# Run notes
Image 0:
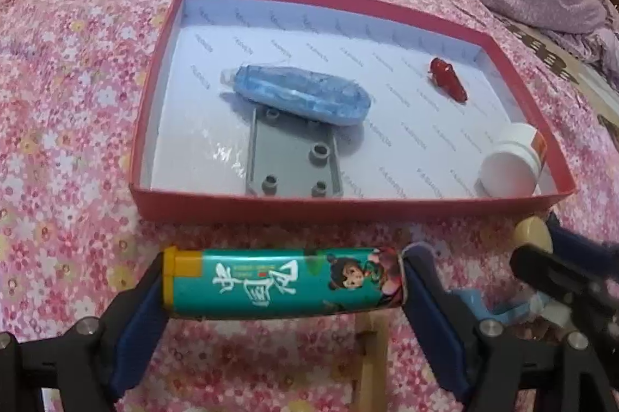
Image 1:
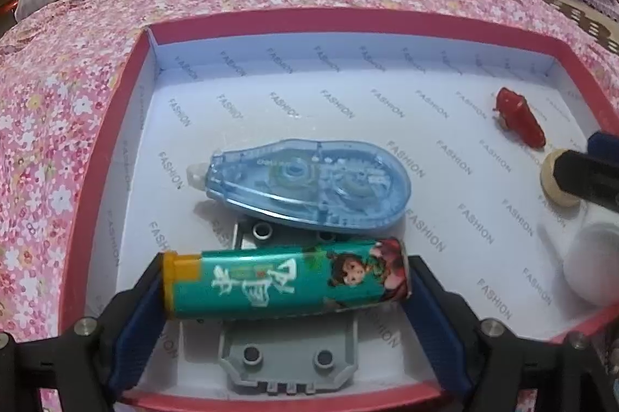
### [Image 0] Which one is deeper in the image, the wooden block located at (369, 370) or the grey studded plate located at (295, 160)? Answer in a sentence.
Of the grey studded plate located at (295, 160) and the wooden block located at (369, 370), the one sitting further away is the grey studded plate.

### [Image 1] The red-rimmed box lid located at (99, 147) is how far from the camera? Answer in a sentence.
The red-rimmed box lid located at (99, 147) has a depth from the camera of 120 millimetres.

